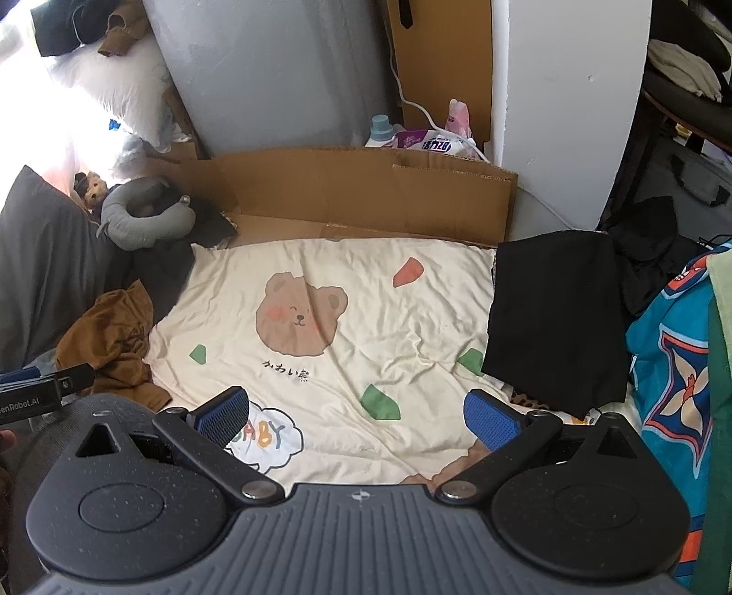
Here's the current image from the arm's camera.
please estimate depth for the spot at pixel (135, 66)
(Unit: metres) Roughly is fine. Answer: 0.57 metres
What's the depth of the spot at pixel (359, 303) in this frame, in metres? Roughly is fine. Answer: 0.72 metres
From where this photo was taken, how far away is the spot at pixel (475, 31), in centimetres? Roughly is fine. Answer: 61 centimetres
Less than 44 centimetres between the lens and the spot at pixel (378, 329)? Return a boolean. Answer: False
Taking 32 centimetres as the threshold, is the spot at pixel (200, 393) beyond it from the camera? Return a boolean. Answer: True
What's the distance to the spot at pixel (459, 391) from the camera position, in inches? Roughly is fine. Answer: 23 inches
